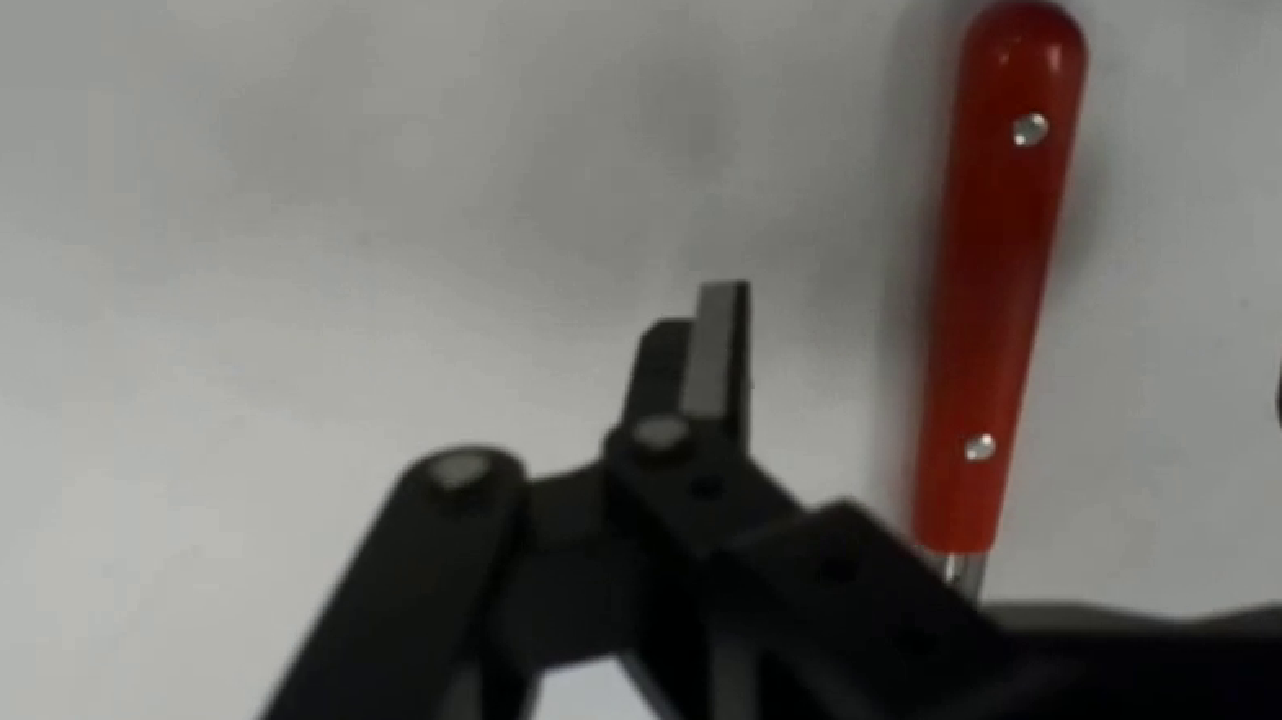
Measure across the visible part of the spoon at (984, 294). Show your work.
Real size ≈ 1.7 cm
Opposite edges: (930, 286), (1042, 303)
Apparent size = √((1042 − 930)² + (303 − 286)²) = 113 px
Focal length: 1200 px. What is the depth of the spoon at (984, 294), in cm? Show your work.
Depth = focal length × real size / apparent size = 1200 × 1.7 / 113 = 18.1 cm
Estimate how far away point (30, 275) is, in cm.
16.0
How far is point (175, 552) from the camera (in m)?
0.178
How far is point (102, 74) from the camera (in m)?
0.153
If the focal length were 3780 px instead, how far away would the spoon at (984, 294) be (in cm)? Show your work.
Depth = focal length × real size / apparent size = 3780 × 1.7 / 113 = 56.9 cm
